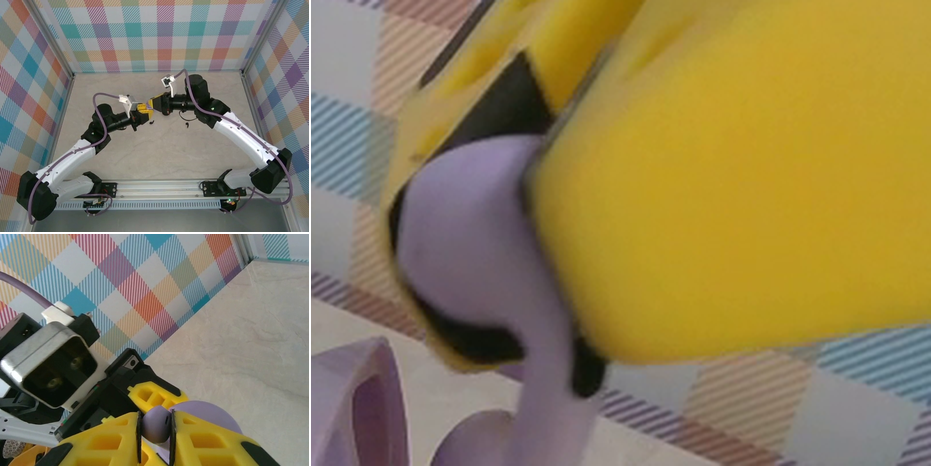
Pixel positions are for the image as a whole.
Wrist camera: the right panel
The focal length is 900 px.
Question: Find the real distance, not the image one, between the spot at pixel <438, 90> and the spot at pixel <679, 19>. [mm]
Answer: approx. 36mm

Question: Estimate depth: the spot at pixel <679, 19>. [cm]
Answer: approx. 6.4cm

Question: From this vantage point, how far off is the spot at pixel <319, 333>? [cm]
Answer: approx. 74.3cm

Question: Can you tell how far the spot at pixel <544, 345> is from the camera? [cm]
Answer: approx. 6.3cm

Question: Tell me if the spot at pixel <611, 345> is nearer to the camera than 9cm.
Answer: yes

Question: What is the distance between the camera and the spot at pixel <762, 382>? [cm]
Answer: approx. 77.2cm

